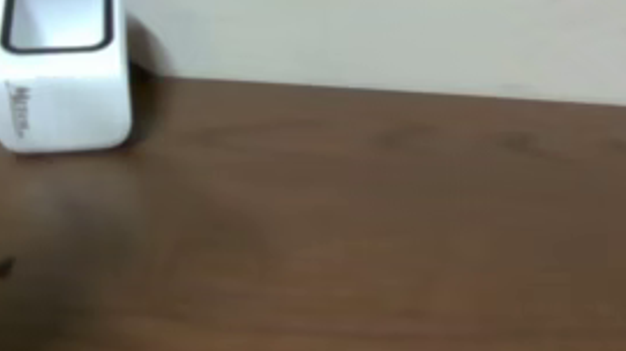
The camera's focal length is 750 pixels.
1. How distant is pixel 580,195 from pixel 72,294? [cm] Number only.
31.2
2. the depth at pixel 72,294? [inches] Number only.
14.9
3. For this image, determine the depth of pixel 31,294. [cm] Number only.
37.7
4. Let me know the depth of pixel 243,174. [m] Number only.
0.489
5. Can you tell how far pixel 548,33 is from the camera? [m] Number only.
0.582
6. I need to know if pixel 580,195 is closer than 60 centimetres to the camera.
yes
